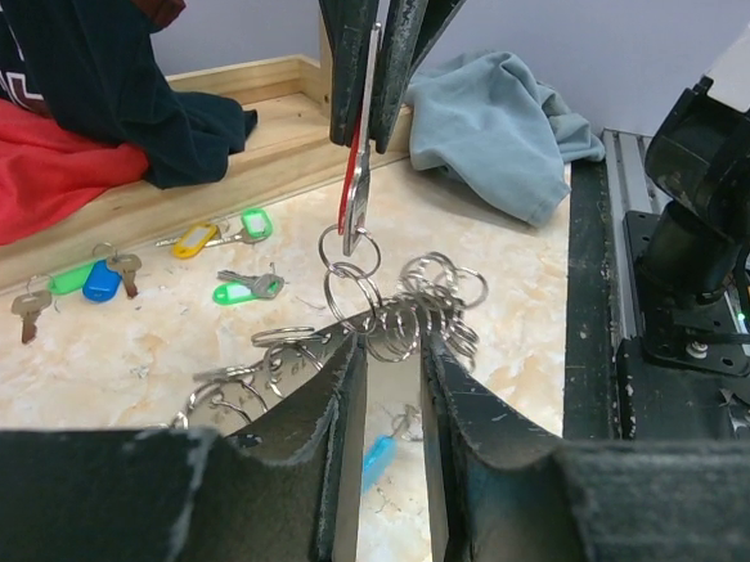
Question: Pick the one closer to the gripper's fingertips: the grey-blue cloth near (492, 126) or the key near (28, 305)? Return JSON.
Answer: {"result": "key"}

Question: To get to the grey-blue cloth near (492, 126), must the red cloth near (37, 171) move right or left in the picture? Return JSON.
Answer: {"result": "right"}

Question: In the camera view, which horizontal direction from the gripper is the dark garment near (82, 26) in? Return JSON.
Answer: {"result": "left"}

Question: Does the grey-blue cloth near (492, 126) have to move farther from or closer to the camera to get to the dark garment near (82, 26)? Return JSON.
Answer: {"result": "closer"}

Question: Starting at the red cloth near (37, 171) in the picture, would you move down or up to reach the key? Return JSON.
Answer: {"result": "down"}

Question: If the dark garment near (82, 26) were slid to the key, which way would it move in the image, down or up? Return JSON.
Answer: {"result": "down"}

